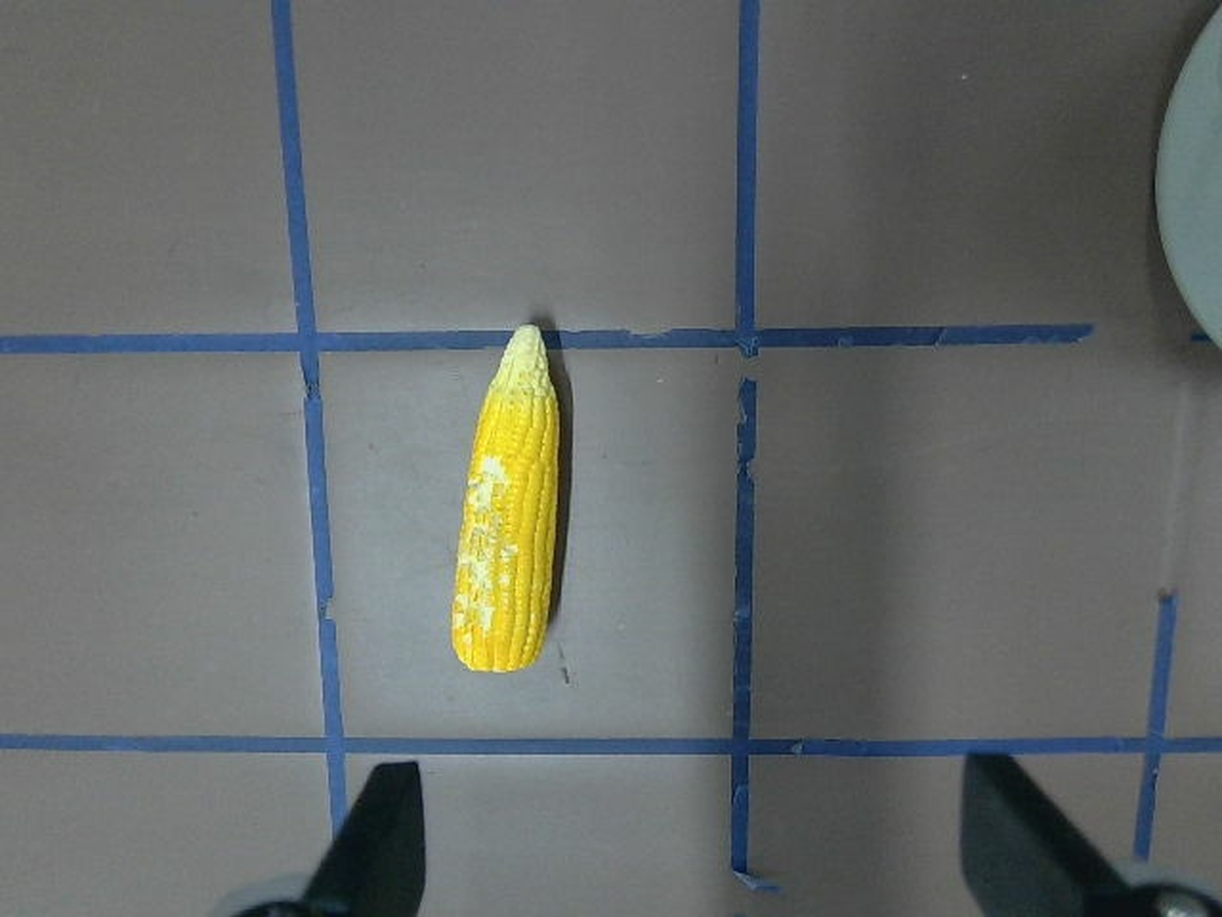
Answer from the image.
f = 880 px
- Need to know how long the corn is before moving on. I need it in millimetres. Roughly is fine. Answer in JSON.
- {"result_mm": 186}
- I want to know how far the corn is from the camera. I need it in millimetres. Roughly is fine. Answer in JSON.
- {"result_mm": 463}
- Can I get the width of the corn (millimetres)? Roughly is fine. Answer in JSON.
- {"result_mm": 46}
